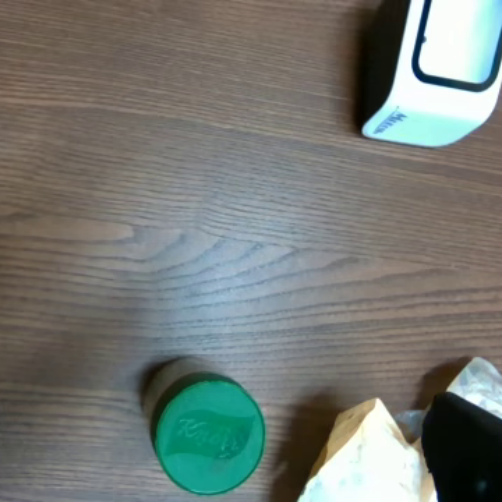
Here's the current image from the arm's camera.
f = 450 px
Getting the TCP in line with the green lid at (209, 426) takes 4 millimeters right and 131 millimeters down.
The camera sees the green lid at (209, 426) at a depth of 259 millimeters.
